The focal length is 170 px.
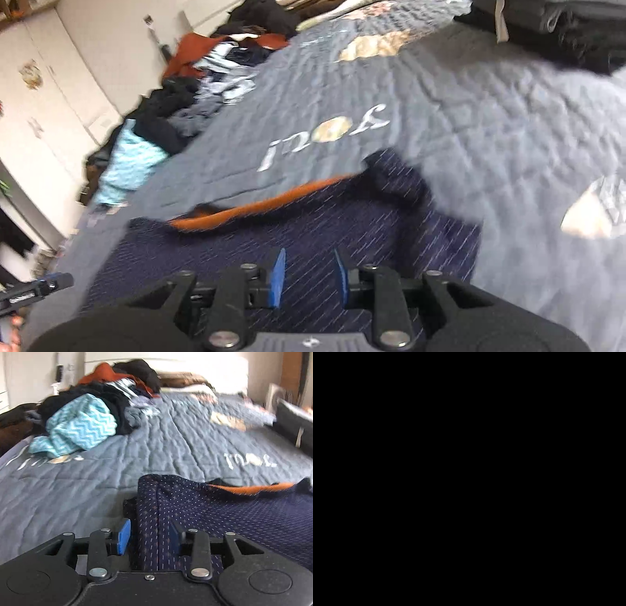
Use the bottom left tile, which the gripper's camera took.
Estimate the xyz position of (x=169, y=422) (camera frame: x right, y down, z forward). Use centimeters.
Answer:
(5.2, -22.2, 65.9)

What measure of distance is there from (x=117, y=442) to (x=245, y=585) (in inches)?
18.41

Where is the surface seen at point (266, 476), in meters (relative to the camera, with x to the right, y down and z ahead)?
(0.294, -0.007, 0.396)

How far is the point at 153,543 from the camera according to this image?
0.196 meters

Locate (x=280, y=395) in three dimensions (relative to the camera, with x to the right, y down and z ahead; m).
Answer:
(1.384, -0.915, 1.390)

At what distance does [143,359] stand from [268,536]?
168.6cm

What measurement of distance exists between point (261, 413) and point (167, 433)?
0.960m

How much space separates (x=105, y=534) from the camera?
0.307ft

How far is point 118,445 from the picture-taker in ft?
1.496

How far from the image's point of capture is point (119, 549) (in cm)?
9.0

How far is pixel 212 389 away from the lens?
57.19 inches

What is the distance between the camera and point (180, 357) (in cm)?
137.4

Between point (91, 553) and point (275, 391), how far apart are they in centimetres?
207.0

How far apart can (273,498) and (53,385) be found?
182.1 centimetres

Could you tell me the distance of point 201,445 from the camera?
1.655 ft

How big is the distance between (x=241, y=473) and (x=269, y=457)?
20.4 centimetres

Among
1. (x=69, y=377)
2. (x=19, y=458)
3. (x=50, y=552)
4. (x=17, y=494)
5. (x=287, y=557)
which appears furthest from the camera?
(x=69, y=377)

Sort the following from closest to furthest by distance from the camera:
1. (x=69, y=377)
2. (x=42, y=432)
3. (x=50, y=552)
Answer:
(x=50, y=552)
(x=42, y=432)
(x=69, y=377)

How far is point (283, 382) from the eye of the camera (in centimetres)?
142.4

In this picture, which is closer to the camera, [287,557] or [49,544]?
[49,544]

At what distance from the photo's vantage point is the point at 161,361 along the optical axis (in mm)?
1379

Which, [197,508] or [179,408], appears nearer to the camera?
[197,508]
